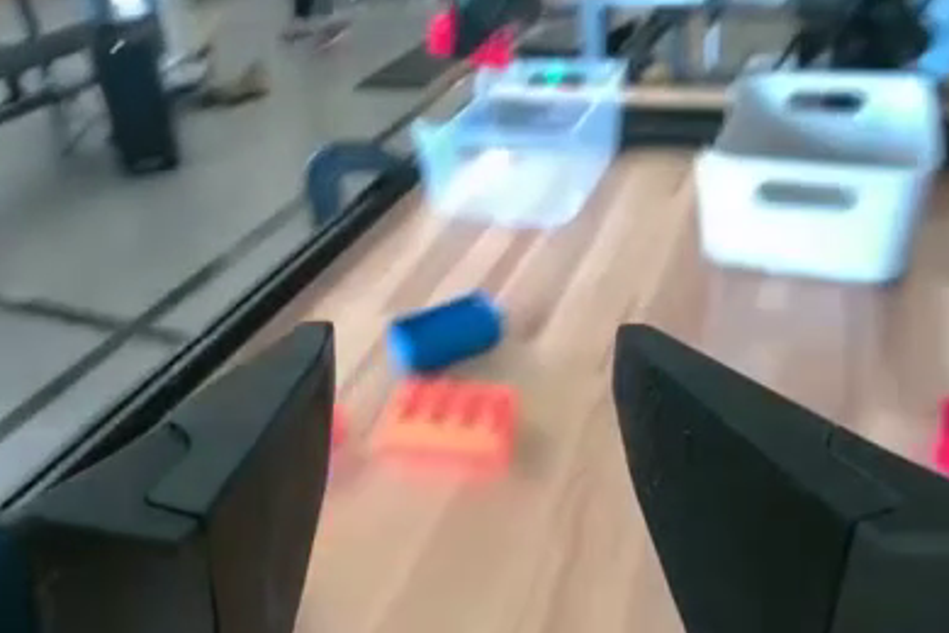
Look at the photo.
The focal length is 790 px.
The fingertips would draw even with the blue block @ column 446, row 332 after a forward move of 32.5 cm.
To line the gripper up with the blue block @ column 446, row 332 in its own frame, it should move 0.6 cm to the right and 16.5 cm down.
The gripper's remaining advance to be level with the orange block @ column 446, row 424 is 24.4 cm.
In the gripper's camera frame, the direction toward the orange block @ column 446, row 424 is down.
